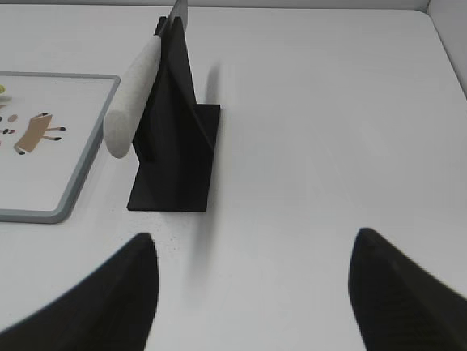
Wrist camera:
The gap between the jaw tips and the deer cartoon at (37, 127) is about 17.2 inches.
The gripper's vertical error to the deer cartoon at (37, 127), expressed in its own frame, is 2.5 inches down.
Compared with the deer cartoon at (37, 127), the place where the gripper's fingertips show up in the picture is lower.
